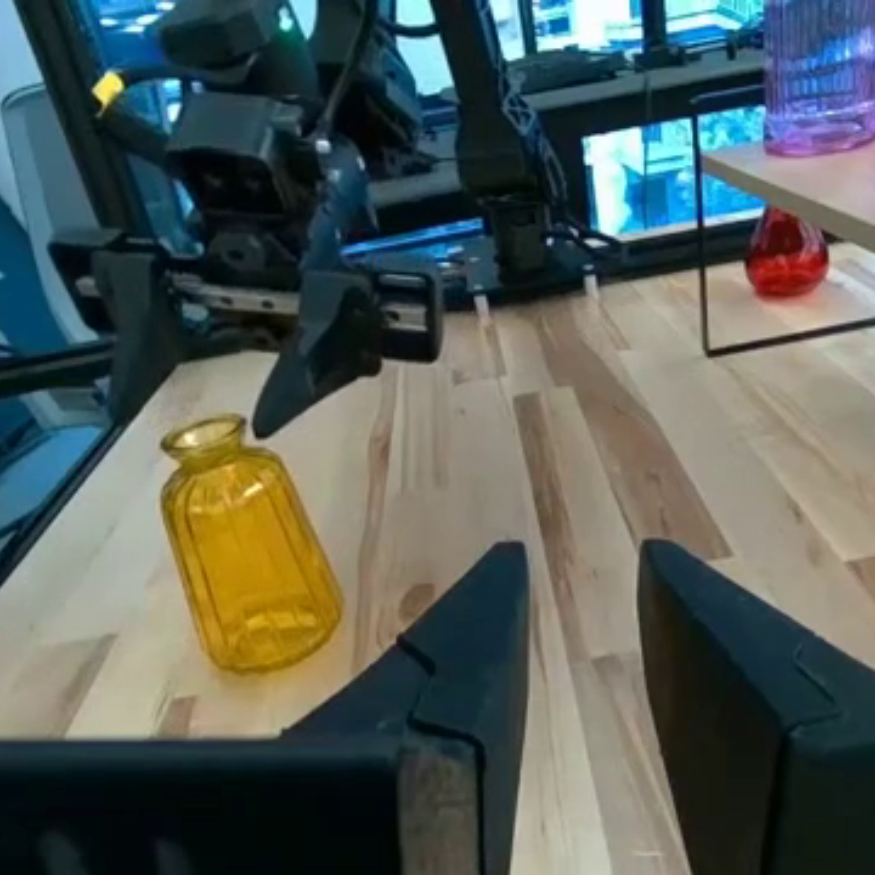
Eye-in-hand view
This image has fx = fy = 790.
where's the yellow vase seen at (263, 594) from the tool tip, lateral vertical and depth
A) right by 4.8 inches, then down by 5.3 inches, then forward by 8.4 inches
B) left by 4.8 inches, then down by 5.3 inches, then forward by 8.4 inches
C) right by 4.8 inches, then up by 5.3 inches, then forward by 8.4 inches
D) left by 4.8 inches, then up by 5.3 inches, then forward by 8.4 inches
B) left by 4.8 inches, then down by 5.3 inches, then forward by 8.4 inches
